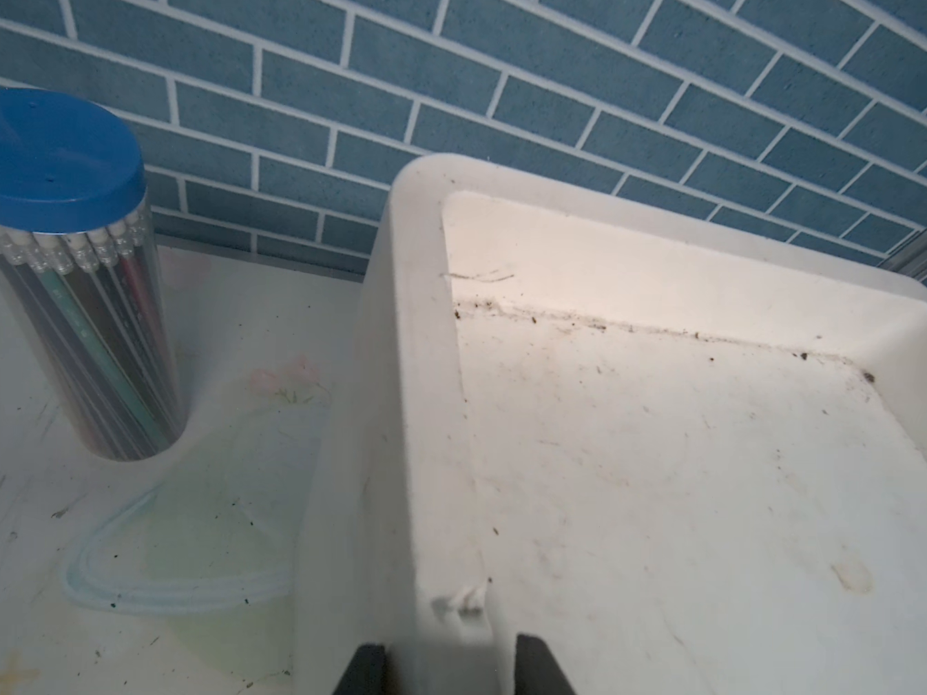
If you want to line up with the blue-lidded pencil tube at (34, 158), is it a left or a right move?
Left.
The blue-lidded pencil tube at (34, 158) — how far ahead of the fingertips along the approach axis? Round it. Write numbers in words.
Thirteen centimetres.
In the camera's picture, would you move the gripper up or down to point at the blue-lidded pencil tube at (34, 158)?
Up.
